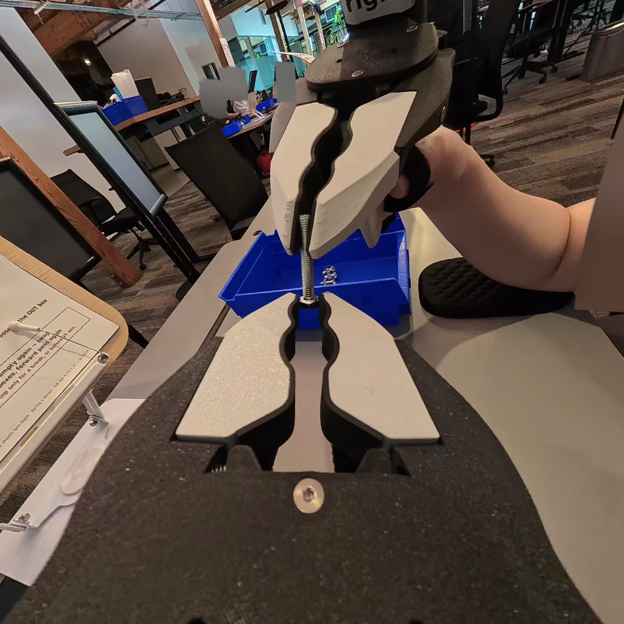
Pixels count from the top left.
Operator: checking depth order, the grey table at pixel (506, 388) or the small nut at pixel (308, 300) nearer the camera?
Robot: the small nut
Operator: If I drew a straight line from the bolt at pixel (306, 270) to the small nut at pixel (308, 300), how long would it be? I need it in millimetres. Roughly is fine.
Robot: around 15mm
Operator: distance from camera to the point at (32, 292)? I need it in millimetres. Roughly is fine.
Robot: around 315mm
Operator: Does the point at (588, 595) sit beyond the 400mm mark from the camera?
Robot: no
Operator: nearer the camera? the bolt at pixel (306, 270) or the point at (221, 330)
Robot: the bolt at pixel (306, 270)
